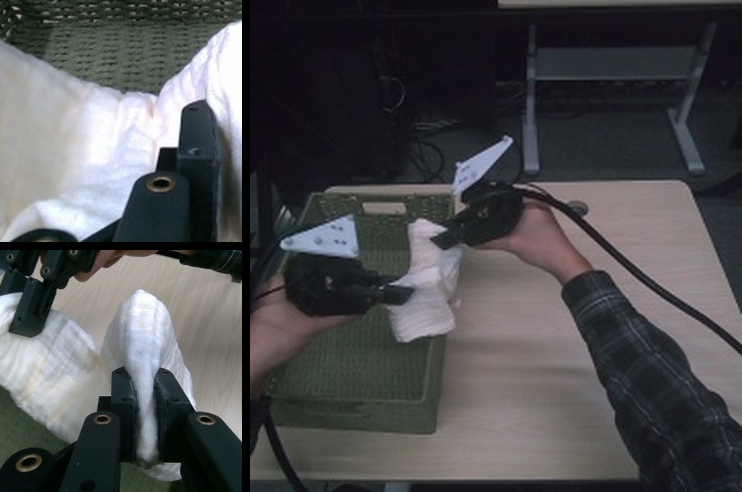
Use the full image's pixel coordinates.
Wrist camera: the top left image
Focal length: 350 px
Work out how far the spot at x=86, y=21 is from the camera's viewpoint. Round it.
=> 41 cm.
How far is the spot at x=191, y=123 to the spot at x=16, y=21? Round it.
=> 37 cm.
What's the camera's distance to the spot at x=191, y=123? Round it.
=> 8 cm.
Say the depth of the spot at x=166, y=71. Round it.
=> 36 cm.
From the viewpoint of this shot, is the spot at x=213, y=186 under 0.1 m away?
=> Yes.
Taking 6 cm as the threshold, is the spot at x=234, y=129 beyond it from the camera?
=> Yes.
